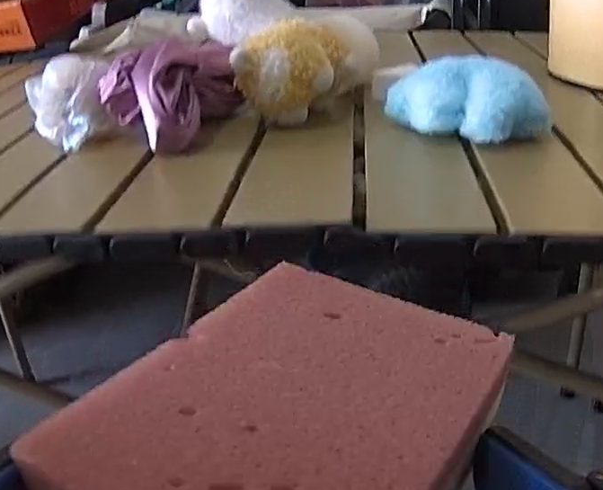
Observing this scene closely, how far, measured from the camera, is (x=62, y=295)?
0.997m

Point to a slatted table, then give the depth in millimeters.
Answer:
[540,186], 303 millimeters

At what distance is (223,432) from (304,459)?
0.015 m

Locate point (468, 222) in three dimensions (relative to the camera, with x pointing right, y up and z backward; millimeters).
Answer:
(69, 10, -272)

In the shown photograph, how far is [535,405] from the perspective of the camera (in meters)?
0.888

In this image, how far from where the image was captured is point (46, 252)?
289 mm

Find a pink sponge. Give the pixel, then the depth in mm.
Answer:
(271, 439), 109 mm

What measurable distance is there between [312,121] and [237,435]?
1.092 feet

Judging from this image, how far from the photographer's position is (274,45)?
385mm

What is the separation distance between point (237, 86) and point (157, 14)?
0.505 m

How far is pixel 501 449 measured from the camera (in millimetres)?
116

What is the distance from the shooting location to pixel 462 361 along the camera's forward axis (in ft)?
0.435

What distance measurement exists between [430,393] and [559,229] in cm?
16.5

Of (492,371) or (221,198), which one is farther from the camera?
(221,198)

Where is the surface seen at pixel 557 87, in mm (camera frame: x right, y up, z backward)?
(200, 124, -486)

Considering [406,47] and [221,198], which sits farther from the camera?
[406,47]

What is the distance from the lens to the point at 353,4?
892 millimetres

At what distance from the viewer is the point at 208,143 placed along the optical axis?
390 millimetres
